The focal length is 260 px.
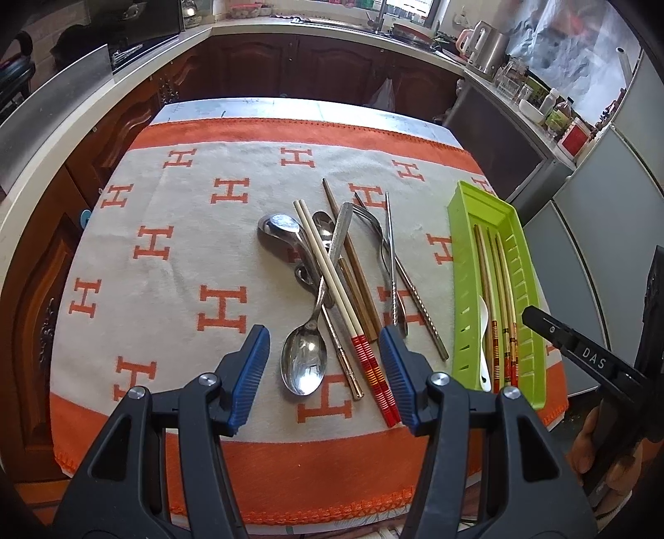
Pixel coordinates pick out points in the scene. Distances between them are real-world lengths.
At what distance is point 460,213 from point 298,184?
0.213 meters

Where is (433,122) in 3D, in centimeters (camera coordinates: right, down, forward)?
(53.2, -68.1, 104.8)

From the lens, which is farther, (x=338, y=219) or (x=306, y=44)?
(x=306, y=44)

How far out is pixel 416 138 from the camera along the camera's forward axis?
43.9cm

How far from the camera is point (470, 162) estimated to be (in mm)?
447

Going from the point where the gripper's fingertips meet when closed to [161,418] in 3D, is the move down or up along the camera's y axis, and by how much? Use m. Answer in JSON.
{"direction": "down", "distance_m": 0.018}

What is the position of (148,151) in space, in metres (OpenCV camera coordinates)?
(-0.279, -0.172, 0.306)

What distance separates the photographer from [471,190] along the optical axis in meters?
0.320

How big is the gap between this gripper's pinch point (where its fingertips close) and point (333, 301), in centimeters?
11.0

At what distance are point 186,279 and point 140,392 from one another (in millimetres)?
179

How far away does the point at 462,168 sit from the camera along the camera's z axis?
16.65 inches

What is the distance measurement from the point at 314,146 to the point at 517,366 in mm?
414

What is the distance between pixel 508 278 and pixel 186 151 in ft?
1.644

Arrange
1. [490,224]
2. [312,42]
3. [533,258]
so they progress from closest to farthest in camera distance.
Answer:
[490,224]
[533,258]
[312,42]

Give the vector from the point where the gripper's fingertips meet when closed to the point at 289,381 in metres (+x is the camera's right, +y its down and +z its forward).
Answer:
(-0.027, 0.057, 0.046)

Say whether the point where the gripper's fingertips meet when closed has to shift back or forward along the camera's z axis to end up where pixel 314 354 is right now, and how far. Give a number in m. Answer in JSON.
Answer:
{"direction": "forward", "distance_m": 0.071}

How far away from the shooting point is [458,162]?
43.2cm

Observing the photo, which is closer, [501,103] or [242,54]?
[501,103]

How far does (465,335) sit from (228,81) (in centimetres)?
113.6

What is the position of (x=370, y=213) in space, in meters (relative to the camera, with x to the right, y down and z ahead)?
(0.054, -0.055, 0.297)

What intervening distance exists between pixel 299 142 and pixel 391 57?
2.717 feet

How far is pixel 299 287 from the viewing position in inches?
9.54

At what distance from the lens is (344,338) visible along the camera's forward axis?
0.735 ft

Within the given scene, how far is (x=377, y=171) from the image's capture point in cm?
35.5

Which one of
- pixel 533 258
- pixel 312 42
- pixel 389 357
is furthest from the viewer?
pixel 312 42

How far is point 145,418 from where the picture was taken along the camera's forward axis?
0.172ft

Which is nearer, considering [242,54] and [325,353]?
[325,353]
